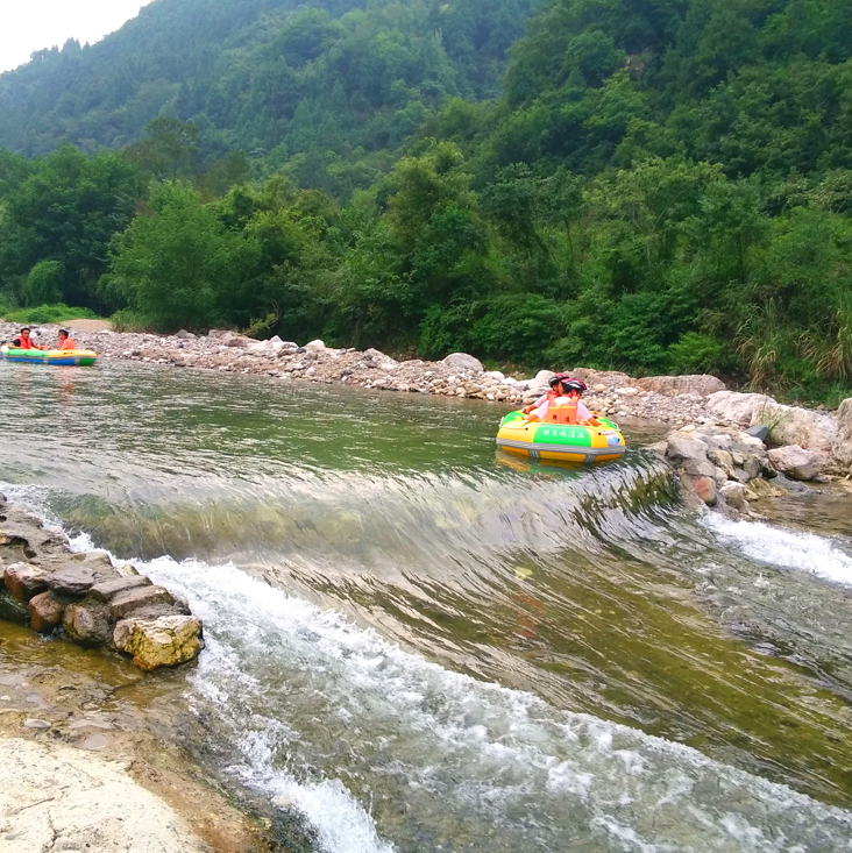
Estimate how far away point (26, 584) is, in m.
5.27
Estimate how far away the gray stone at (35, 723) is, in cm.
389.1
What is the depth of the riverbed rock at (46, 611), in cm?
512.1
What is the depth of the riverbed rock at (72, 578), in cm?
529.3
